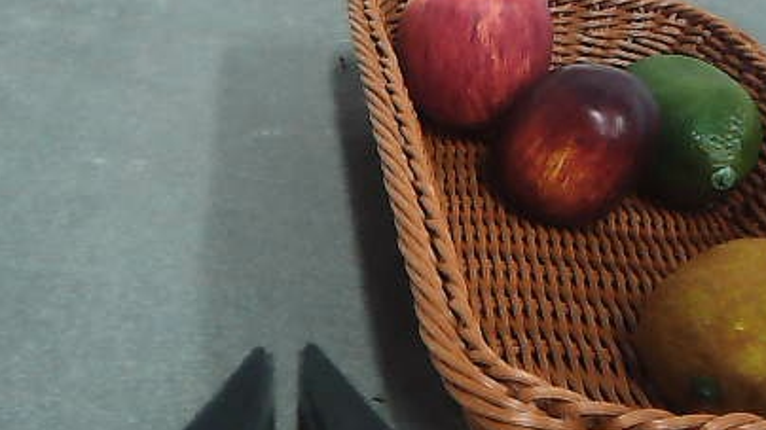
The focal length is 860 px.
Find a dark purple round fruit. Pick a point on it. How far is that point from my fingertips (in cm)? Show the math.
Where the fingertips would meet: pixel (294, 372), depth ≈ 12.3 cm
Dark purple round fruit: pixel (573, 141), depth ≈ 32.8 cm
Forward = object depth − fingertip depth = 32.8 − 12.3 = 20.5 cm
Right of the fingertips ≈ 10.8 cm
Down from the fingertips ≈ -3.9 cm
Distance = √(forward² + right² + down²) = √(20.5² + 10.8² + (-3.9)²) = 23.5 cm
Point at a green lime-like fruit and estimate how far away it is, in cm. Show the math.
Pixel: (700, 127)
Edge pixels: (660, 135), (761, 118)
Size in pixels = √((761 − 660)² + (135 − 118)²) = 102 px
True size ≈ 4.2 cm
Distance from the camera = focal length × true size / size in pixels = 860 × 4.2 / 102 = 35.4 cm
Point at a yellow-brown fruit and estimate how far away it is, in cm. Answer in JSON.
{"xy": [751, 326], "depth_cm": 25.1}
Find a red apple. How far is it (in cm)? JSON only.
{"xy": [476, 48], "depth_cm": 37.0}
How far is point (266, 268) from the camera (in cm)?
32.7
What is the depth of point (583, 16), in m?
0.44
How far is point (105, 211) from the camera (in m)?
0.35
